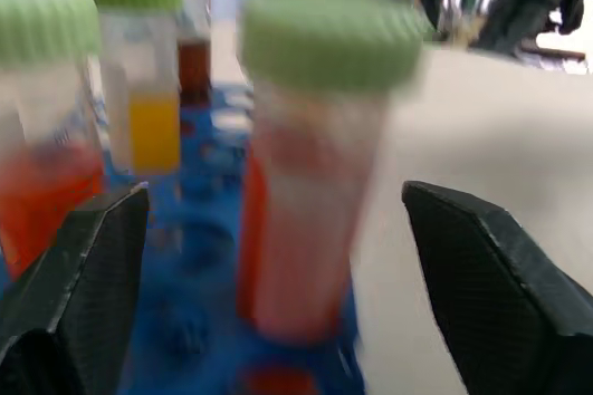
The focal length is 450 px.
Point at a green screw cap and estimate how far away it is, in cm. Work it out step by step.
Pixel: (304, 42)
Edges: (241, 42), (421, 45)
Apparent size = sqrt((421 - 241)^2 + (45 - 42)^2) = 180 px
Real size ≈ 3.3 cm
Depth = focal length * real size / apparent size = 450 * 3.3 / 180 = 8.2 cm
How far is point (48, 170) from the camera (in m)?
0.10
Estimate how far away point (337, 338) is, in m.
0.11
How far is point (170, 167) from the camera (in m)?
0.18
